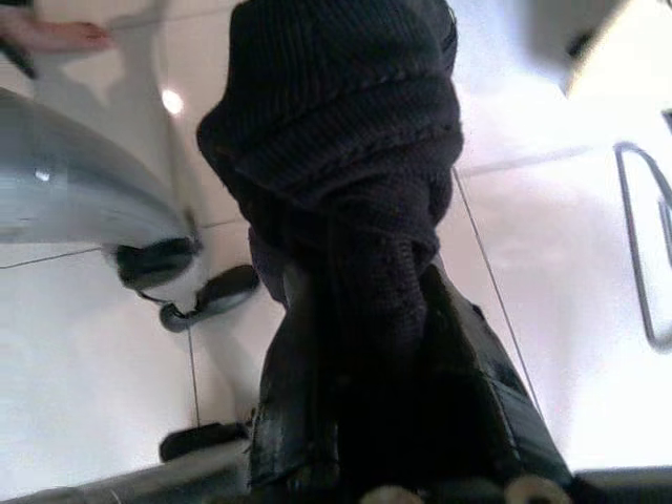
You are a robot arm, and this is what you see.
### The spot at (555, 186) is how far from the spot at (608, 235)? Report lengths in centimeters. Tell me briefly.
Close to 13.5 centimeters.

### What's the camera's distance to the spot at (555, 186)? Report lengths in centimeters. Tell me briefly.
84.1 centimeters, roughly.

### What's the camera's distance to the spot at (579, 440)? Report lengths in centimeters. Tell me briefly.
Somewhere near 69.1 centimeters.

### Work out how far the spot at (87, 437) is from the camera's viewpoint. Report lengths in centimeters. Tell me briefly.
Estimated at 70.7 centimeters.

### What is the true 3D distance from the spot at (579, 440) to the spot at (637, 419)? Report lengths in centimeters. Tell me briefly.
roughly 10.6 centimeters

### Please tell me the depth of the spot at (608, 235) as seen from the camera. Report lengths in centimeters. Tell me briefly.
I'd estimate 80.4 centimeters.

